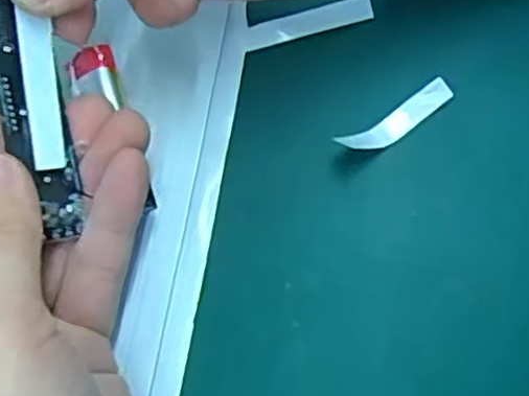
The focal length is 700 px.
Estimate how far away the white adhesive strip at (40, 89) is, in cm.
18.3
